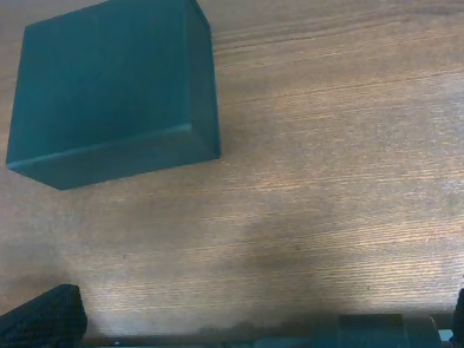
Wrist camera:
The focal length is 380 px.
Question: Measure the width of the box seen at <115, 116> from the image.
Answer: Approx. 21.9 cm.

